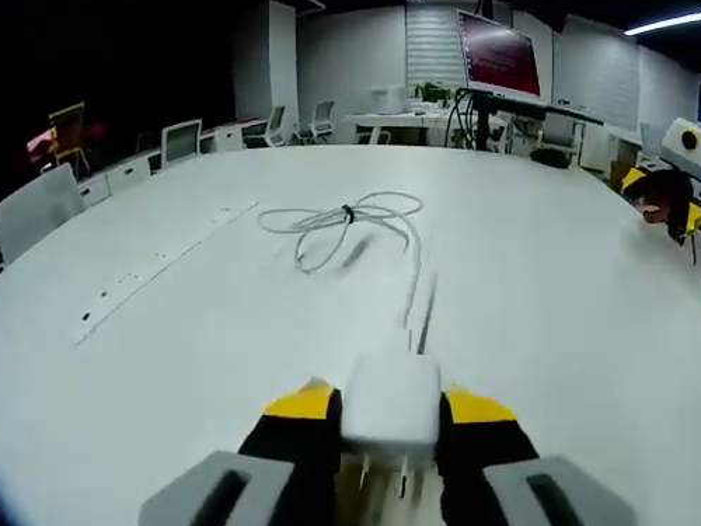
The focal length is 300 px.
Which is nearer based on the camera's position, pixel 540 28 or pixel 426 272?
pixel 426 272

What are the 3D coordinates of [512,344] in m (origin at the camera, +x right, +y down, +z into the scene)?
(0.093, 0.049, 0.149)

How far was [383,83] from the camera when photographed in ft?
12.522

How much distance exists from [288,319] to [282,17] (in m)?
4.418

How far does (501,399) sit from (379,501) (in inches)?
3.00

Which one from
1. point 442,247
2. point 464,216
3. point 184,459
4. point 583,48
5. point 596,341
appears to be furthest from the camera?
point 583,48

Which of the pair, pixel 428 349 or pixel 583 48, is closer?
pixel 428 349

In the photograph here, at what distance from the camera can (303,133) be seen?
403.0 centimetres

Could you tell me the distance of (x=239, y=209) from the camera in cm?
38.4

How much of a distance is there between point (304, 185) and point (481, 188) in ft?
0.879

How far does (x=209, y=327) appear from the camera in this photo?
18.6 centimetres

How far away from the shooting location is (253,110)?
135.84 inches

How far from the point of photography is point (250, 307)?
7.97 inches

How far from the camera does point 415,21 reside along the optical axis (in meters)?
3.227

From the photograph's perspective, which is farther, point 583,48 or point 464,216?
point 583,48

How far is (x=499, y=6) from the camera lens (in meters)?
2.722

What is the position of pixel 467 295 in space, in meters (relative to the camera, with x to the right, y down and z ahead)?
(0.081, 0.023, 0.194)

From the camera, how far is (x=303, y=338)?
173 mm

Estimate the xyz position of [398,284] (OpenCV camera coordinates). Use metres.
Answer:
(0.035, 0.015, 0.213)

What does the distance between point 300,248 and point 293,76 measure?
13.944 ft

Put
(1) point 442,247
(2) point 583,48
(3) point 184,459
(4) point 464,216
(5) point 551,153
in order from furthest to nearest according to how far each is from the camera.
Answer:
1. (2) point 583,48
2. (5) point 551,153
3. (4) point 464,216
4. (1) point 442,247
5. (3) point 184,459

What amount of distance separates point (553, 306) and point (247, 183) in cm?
50.2

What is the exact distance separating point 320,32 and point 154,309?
504.2 centimetres
